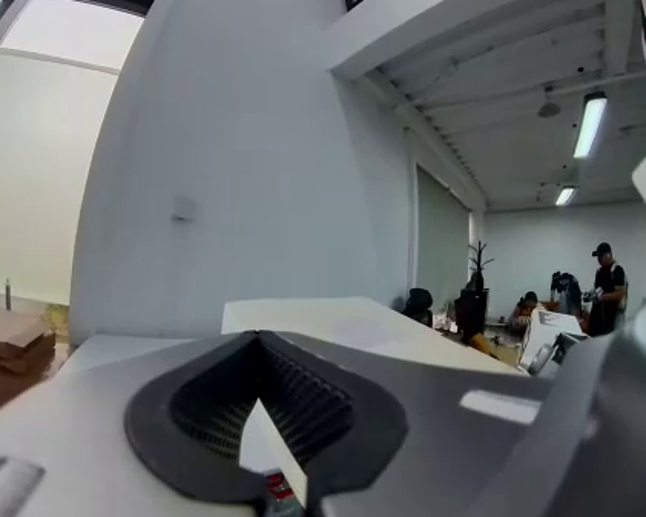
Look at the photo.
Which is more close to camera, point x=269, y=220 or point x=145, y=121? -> point x=145, y=121
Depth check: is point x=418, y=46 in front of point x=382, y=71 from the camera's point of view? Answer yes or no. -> yes
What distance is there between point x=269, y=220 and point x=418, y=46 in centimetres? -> 181.9 cm
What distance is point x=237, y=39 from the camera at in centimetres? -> 84.9 cm
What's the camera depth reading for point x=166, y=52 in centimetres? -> 61.4 cm
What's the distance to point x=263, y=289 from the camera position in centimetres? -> 105.6 cm
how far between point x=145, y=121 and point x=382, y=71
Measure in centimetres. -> 199.4 cm
